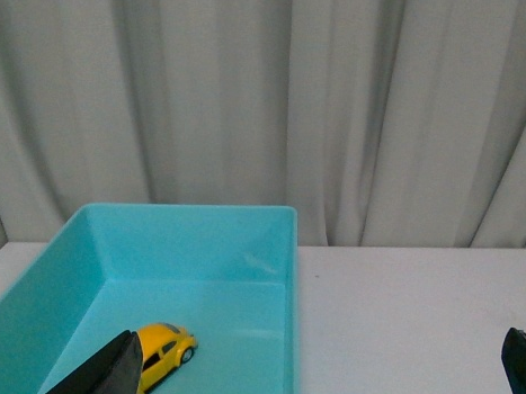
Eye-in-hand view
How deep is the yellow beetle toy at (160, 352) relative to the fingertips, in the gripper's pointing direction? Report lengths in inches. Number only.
7.9

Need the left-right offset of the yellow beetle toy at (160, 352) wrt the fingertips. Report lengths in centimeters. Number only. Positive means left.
10.4

